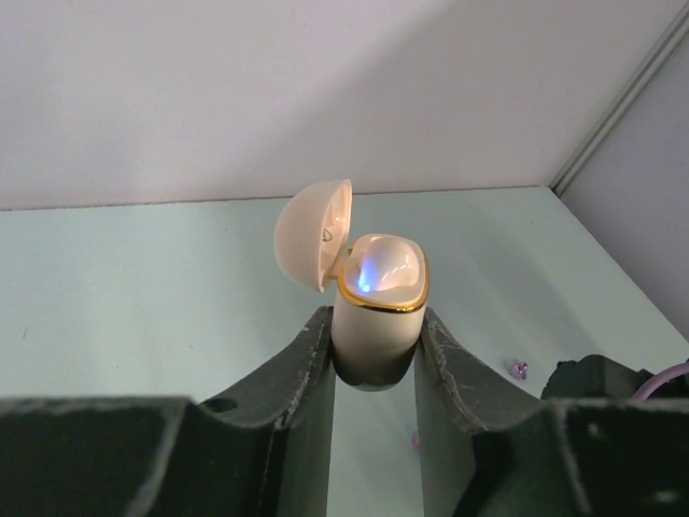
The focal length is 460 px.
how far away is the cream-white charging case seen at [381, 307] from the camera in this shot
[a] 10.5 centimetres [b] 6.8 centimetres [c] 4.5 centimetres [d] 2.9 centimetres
a
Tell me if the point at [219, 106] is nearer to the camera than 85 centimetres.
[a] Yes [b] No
a
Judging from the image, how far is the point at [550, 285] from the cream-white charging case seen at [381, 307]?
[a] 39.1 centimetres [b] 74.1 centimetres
b
